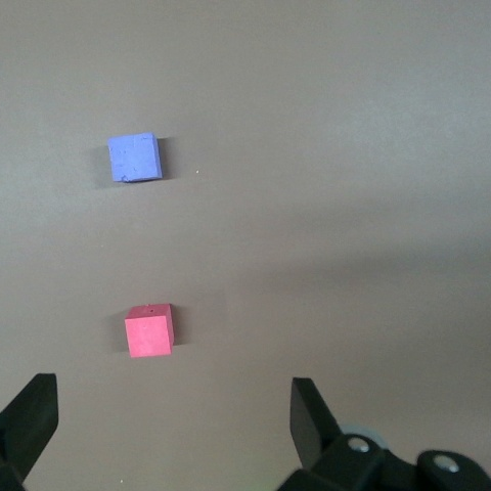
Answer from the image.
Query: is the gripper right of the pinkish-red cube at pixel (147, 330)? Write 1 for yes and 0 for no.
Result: 1
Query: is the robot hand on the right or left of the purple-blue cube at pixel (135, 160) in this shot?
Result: right
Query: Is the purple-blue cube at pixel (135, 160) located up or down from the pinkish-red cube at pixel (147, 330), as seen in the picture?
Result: up
